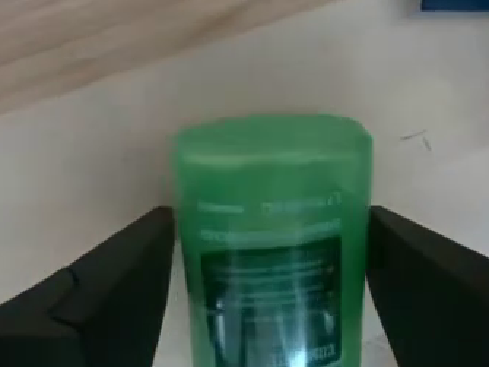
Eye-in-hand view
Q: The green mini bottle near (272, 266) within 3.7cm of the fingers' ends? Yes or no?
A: Yes.
